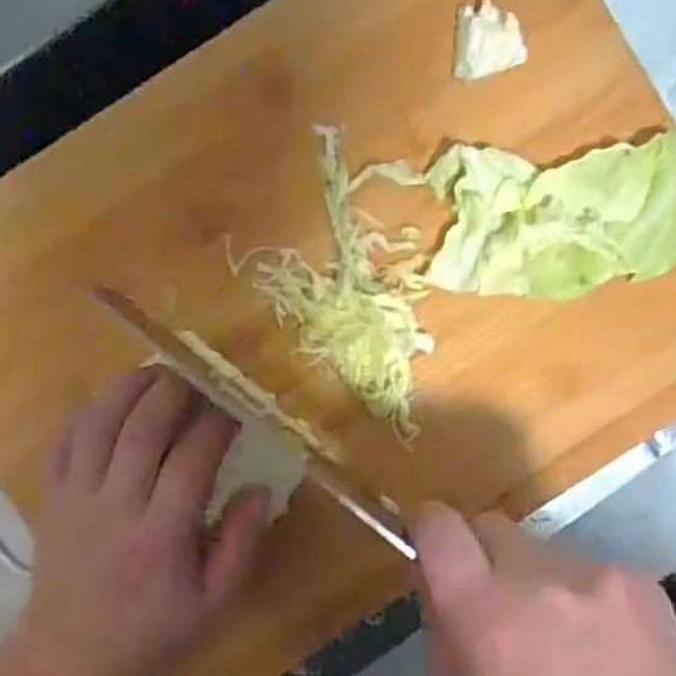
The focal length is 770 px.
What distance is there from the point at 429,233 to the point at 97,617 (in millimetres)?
230

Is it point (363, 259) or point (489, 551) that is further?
point (363, 259)

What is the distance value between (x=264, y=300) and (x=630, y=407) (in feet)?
0.64

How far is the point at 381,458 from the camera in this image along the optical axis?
381mm

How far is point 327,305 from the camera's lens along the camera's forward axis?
36.7 cm

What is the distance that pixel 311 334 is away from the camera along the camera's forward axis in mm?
372

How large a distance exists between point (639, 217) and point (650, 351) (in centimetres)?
6.9

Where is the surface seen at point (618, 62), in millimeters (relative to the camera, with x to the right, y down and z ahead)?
(138, -135, 381)

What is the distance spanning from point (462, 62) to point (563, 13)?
56 mm

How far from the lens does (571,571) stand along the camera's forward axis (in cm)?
25.6

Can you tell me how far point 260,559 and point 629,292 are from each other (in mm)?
230

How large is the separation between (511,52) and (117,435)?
0.25 metres

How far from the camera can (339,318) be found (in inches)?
14.42

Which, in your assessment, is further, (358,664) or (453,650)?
(358,664)

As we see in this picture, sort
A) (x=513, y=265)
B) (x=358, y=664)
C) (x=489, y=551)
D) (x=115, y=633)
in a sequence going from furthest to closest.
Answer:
(x=358, y=664), (x=513, y=265), (x=115, y=633), (x=489, y=551)

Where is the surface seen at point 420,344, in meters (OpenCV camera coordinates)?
(0.040, 0.003, 0.378)

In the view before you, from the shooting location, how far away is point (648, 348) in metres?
0.39

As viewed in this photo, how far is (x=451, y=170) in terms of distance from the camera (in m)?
0.37

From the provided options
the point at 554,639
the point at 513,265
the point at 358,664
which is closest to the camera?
the point at 554,639

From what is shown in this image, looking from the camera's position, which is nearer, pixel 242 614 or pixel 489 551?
pixel 489 551

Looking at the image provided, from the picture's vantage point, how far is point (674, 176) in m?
0.37

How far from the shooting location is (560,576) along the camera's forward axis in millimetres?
253

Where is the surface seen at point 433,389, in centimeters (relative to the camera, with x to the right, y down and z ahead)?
(4.8, 2.6, 38.8)
